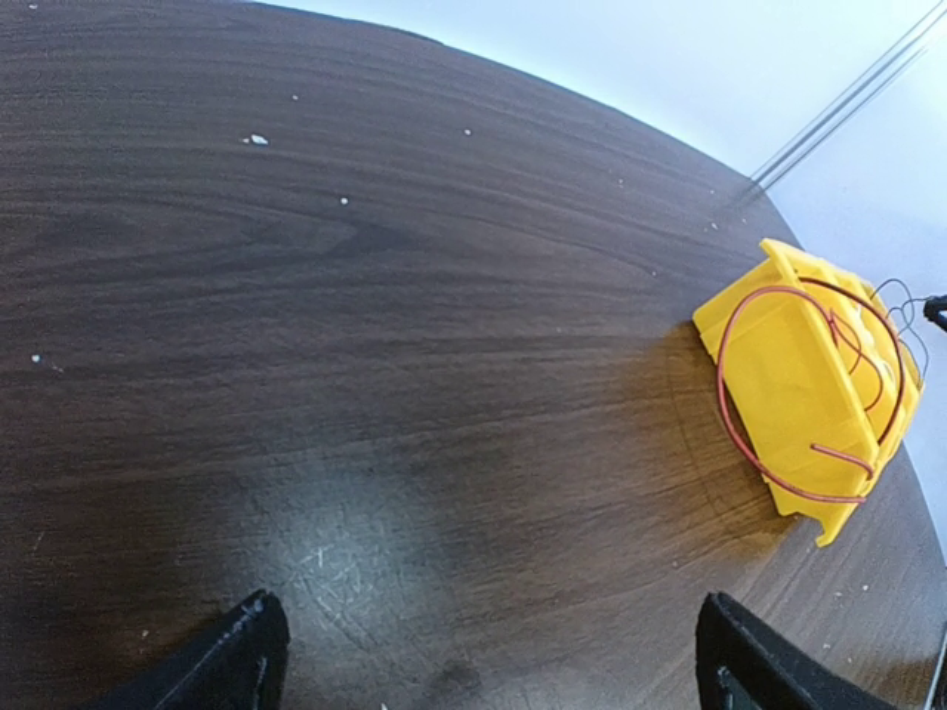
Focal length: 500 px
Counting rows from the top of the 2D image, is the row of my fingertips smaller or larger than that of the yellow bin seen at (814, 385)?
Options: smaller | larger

larger

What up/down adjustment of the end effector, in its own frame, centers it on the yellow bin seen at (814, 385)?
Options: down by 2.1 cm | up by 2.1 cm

down by 2.1 cm

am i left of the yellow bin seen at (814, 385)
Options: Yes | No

Yes

